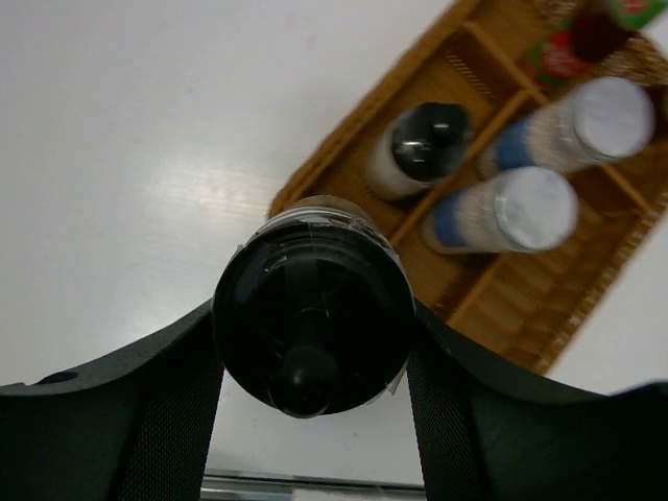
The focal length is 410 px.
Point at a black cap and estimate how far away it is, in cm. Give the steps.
Location: (432, 135)
Endpoints: (430, 102), (430, 181)
Span in the image = 181 - 102 = 79 px
Real span ≈ 5.6 cm
Distance = focal length × real span / span in the image = 410 × 5.6 / 79 = 29.1 cm
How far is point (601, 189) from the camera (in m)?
0.419
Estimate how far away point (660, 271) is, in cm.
47.0
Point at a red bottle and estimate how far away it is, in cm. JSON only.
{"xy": [601, 25], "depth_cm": 32.2}
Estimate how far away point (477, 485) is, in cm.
7.1
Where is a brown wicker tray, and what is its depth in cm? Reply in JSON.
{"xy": [523, 305], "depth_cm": 42.9}
